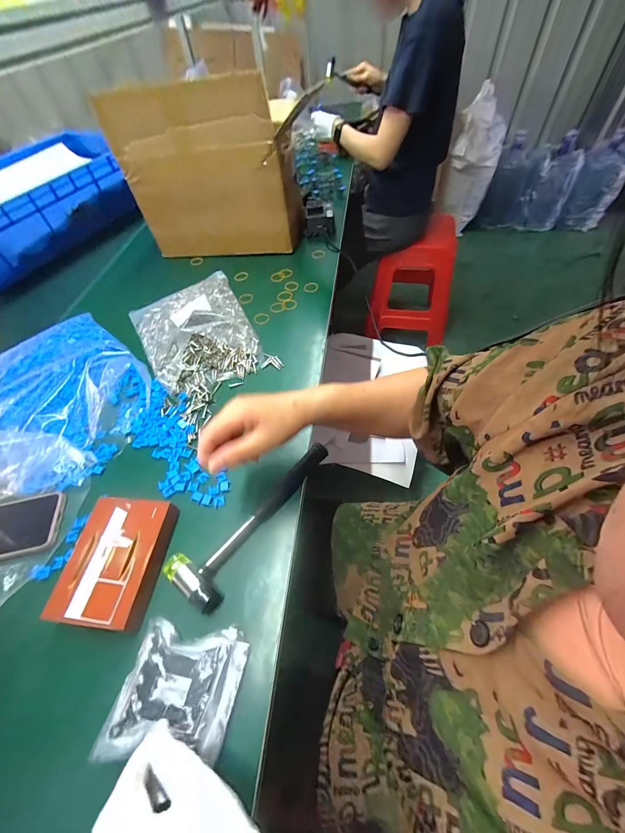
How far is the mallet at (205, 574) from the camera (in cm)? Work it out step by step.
Endpoints: (182, 594), (326, 449)
Actual span ≈ 26.5 cm
Span in pixels = √((326 - 182)² + (594 - 449)²) = 204 px
Focal length ≈ 320 px
Distance = focal length · actual span / span in pixels = 320 · 26.5 / 204 = 41.6 cm
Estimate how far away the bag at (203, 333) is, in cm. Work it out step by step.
Endpoints: (165, 297), (211, 396)
Actual span ≈ 21.1 cm
Span in pixels = √((211 - 165)² + (396 - 297)²) = 109 px
Distance = focal length · actual span / span in pixels = 320 · 21.1 / 109 = 61.9 cm
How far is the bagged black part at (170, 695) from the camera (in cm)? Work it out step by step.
Endpoints: (160, 617), (117, 762)
Actual span ≈ 14.7 cm
Span in pixels = √((160 - 117)² + (762 - 617)²) = 151 px
Distance = focal length · actual span / span in pixels = 320 · 14.7 / 151 = 31.2 cm
